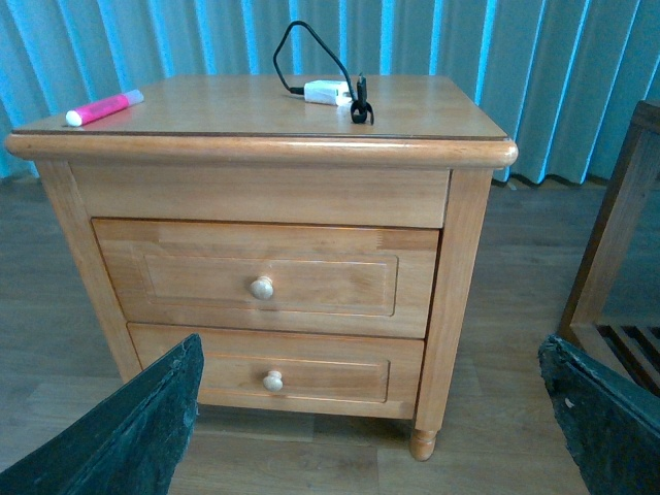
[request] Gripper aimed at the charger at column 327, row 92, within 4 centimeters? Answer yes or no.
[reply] Yes
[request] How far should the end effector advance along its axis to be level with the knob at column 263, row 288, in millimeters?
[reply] 289 millimeters
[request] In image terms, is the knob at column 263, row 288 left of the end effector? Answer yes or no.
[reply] Yes
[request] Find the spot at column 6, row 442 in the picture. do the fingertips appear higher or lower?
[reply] Higher
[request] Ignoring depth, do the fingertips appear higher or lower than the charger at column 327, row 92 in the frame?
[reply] Lower
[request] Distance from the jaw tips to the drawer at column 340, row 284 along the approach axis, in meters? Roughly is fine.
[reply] 0.30 meters
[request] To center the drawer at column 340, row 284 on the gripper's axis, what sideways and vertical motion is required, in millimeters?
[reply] 2 millimeters right / 187 millimeters down
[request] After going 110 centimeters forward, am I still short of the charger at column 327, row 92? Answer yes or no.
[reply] No
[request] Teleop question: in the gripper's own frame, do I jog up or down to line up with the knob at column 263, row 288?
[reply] Down
